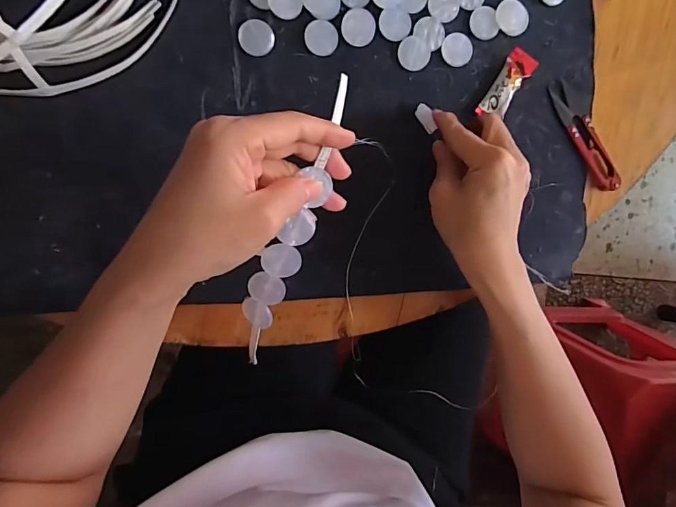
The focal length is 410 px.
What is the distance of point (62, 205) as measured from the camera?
315 millimetres

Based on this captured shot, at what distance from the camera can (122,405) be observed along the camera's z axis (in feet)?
0.972

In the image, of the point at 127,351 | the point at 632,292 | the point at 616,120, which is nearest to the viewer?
the point at 127,351

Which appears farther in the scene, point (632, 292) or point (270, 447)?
point (632, 292)

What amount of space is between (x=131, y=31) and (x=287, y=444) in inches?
13.62

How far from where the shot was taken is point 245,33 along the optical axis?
313 mm

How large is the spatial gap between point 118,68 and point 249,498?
306mm

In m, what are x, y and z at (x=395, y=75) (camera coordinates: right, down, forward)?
(0.047, -0.142, 0.325)

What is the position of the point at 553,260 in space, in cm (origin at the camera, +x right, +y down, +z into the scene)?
(19.2, 0.6, 35.1)

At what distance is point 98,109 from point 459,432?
0.527 meters

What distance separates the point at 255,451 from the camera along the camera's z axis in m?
0.348

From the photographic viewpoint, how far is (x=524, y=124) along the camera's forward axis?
33.7cm

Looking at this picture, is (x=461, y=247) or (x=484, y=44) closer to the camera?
(x=461, y=247)

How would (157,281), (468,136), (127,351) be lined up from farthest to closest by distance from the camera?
(468,136) → (127,351) → (157,281)

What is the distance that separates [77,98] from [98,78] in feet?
0.066

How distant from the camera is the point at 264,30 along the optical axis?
0.314 metres

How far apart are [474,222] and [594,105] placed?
0.605 ft

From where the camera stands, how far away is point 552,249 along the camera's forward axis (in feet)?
1.143

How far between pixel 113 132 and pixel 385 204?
0.674 ft

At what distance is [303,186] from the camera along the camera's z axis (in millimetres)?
238

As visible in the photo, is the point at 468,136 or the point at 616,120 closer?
the point at 468,136

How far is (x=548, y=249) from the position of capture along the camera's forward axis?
34.7cm

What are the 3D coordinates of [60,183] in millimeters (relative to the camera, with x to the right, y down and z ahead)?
(-197, -50, 314)
